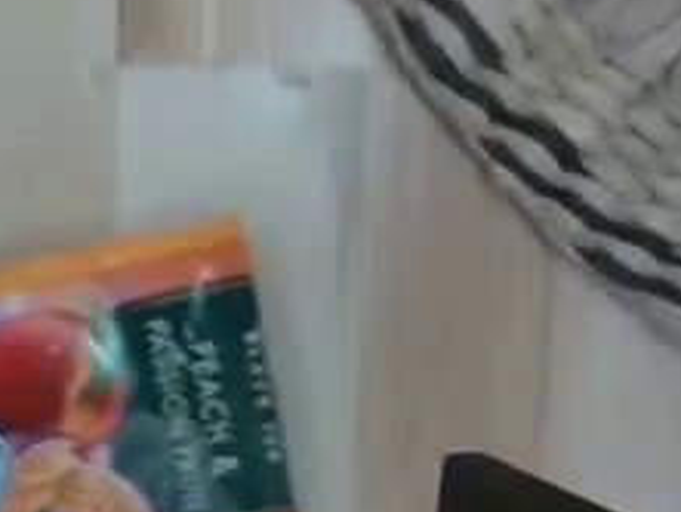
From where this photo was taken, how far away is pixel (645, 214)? 0.193 m
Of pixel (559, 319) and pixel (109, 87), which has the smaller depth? Pixel (109, 87)
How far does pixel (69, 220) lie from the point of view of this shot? 0.167 m
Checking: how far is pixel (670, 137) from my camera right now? 0.194 m
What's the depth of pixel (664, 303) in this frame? 0.196 m
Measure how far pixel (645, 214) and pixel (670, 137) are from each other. 0.014 m
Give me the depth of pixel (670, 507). 0.203 m
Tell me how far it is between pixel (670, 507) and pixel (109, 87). 0.129 m
